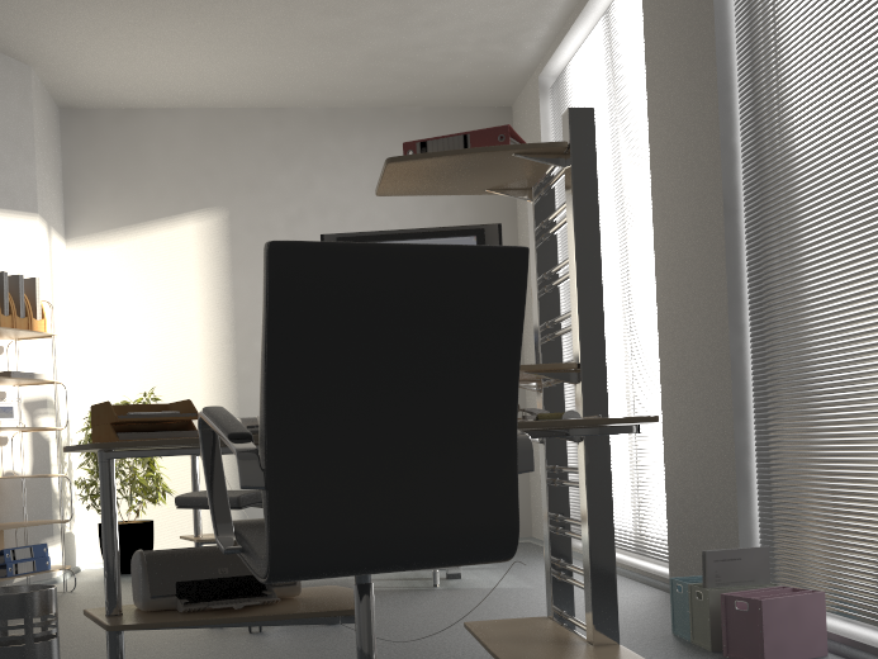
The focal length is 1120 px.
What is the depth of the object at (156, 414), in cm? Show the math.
Endpoints: (126, 415), (180, 413)
Physical size ~ 14.5 cm
Size in the image = sqrt((180 - 126)**2 + (415 - 413)**2) = 54 px
Depth = focal length * physical size / size in the image = 1120 * 14.5 / 54 = 300.7 cm
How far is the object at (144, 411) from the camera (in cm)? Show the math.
Endpoints: (91, 414), (197, 410)
Physical size ~ 29.3 cm
Size in the image = sqrt((197 - 91)**2 + (414 - 410)**2) = 106 px
Depth = focal length * physical size / size in the image = 1120 * 29.3 / 106 = 309.6 cm
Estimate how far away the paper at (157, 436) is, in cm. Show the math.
Endpoints: (117, 436), (198, 435)
Physical size ~ 22.4 cm
Size in the image = sqrt((198 - 117)**2 + (436 - 435)**2) = 81 px
Depth = focal length * physical size / size in the image = 1120 * 22.4 / 81 = 309.7 cm
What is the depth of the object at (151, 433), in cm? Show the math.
Endpoints: (92, 429), (197, 433)
Physical size ~ 29.1 cm
Size in the image = sqrt((197 - 92)**2 + (433 - 429)**2) = 105 px
Depth = focal length * physical size / size in the image = 1120 * 29.1 / 105 = 310.4 cm
